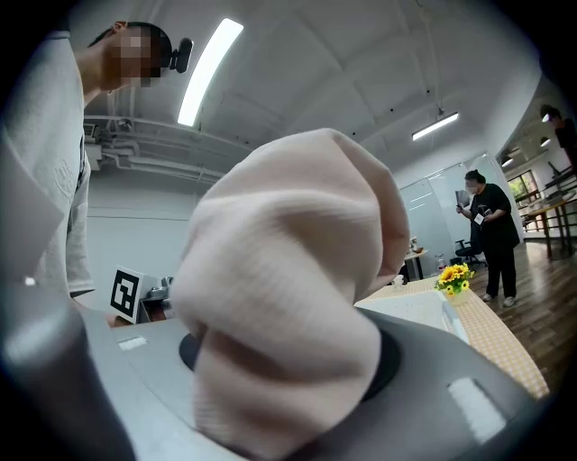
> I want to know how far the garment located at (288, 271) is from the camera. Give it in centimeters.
8.3
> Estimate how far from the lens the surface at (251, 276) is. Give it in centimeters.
8.1
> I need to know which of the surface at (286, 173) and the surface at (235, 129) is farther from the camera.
surface at (235, 129)
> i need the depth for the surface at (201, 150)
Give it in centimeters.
199.9
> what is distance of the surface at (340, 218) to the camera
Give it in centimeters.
8.6
